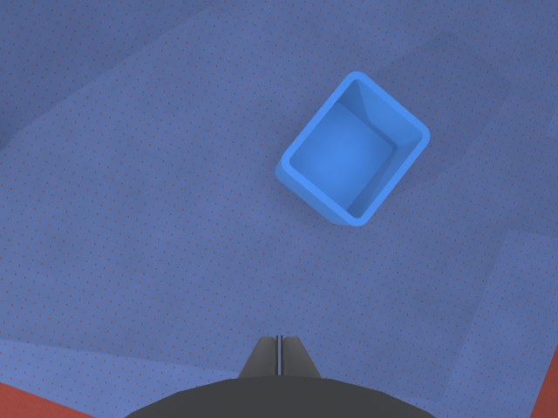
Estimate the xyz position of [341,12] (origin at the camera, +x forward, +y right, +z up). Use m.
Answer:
(0.446, 0.077, 0.243)

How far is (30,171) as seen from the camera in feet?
1.345

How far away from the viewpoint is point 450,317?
452mm

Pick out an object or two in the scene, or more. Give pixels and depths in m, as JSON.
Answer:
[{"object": "bin", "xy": [352, 151], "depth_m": 0.441}]

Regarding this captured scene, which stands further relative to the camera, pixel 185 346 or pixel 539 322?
pixel 539 322

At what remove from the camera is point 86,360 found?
0.412m

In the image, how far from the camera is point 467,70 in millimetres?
460

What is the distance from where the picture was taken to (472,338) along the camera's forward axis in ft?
1.491

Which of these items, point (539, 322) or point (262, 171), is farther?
point (539, 322)

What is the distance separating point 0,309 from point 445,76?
0.596 meters

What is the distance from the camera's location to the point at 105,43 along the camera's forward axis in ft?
1.377

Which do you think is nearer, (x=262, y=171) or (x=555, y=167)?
(x=262, y=171)

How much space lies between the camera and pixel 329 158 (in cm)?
43.9

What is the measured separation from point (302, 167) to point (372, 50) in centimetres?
17.3

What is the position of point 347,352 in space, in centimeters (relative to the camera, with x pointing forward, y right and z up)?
(44.0, 8.3, -17.5)

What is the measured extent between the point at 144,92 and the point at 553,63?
1.709ft

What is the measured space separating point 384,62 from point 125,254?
1.279 feet

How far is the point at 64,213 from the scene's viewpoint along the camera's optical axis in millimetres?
412
